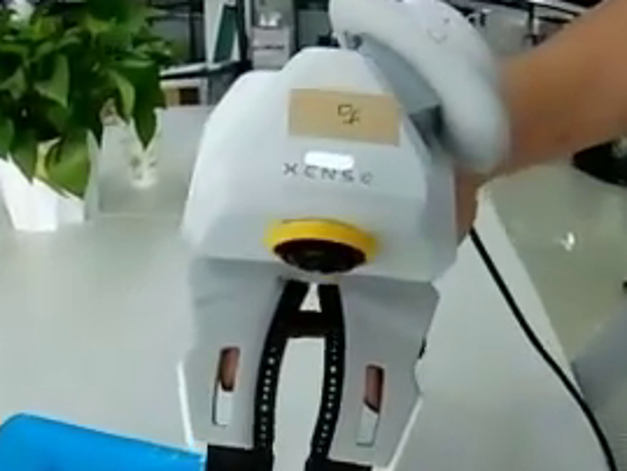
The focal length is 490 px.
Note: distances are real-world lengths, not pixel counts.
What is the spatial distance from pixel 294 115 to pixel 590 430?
1.071 feet

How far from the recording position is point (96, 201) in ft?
2.230

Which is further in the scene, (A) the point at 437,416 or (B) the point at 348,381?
(A) the point at 437,416

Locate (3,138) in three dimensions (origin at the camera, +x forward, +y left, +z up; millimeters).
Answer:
(464, 333, 126)

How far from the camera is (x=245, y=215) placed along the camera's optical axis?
0.112m

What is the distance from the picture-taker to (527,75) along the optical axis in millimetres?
204

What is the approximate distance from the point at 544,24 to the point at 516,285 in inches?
244.19

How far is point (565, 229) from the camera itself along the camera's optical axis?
3.243 m

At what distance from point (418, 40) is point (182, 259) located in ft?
1.467

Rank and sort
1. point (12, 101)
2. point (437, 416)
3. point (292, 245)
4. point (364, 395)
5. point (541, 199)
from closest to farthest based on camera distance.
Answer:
point (292, 245) → point (364, 395) → point (437, 416) → point (12, 101) → point (541, 199)

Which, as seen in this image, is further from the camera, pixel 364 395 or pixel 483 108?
pixel 364 395

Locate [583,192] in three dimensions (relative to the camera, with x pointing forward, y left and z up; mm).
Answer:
(4302, -2621, 552)

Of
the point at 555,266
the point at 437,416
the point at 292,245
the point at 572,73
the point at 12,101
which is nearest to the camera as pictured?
the point at 292,245

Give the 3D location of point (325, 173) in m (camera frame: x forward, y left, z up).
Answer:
(0.105, -0.003, 0.013)

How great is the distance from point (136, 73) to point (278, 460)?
0.469m

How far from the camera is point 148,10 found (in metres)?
0.580

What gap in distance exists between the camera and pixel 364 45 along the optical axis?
0.124 metres

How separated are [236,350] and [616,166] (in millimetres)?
5569

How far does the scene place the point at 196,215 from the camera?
123 millimetres

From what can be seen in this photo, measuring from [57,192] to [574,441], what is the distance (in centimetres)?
59.5

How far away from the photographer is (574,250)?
2.895 metres

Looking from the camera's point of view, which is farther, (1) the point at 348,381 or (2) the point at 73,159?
(2) the point at 73,159

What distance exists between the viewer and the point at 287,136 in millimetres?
107
